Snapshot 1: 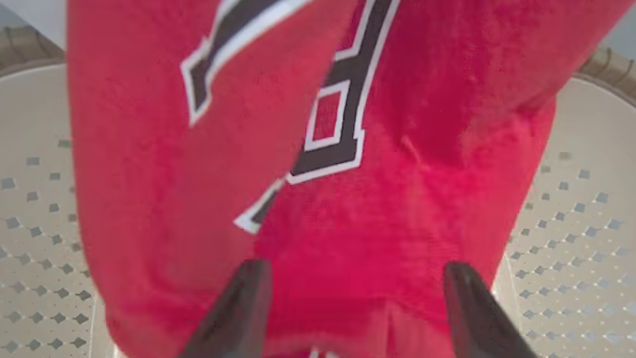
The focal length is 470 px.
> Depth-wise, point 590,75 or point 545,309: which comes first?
point 590,75
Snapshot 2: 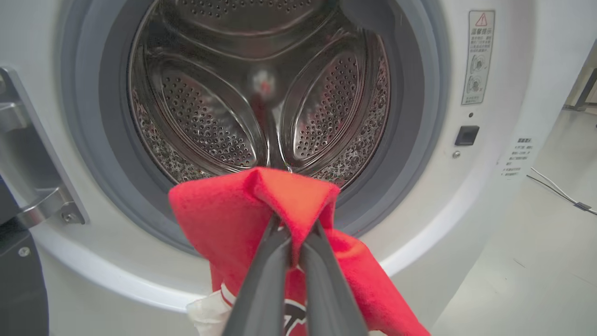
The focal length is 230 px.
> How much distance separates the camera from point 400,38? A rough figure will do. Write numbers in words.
eighteen centimetres
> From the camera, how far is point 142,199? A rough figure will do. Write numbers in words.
twenty-one centimetres
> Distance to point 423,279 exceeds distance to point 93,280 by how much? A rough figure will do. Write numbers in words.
ten centimetres
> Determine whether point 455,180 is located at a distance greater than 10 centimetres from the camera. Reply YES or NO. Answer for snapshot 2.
YES
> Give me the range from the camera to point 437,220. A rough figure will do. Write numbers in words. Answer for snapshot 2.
twenty-eight centimetres
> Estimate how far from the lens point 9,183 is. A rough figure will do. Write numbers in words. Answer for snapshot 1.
twenty centimetres
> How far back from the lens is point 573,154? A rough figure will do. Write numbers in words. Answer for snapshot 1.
eighteen centimetres
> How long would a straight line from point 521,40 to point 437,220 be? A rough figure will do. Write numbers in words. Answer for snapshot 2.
twenty centimetres
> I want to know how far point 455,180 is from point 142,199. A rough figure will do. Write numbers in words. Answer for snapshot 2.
thirty-three centimetres
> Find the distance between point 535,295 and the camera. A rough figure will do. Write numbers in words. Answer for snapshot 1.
twenty-one centimetres
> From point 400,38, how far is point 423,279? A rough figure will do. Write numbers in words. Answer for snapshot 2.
thirty-one centimetres
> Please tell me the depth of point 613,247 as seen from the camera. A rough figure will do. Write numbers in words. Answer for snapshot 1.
seventeen centimetres
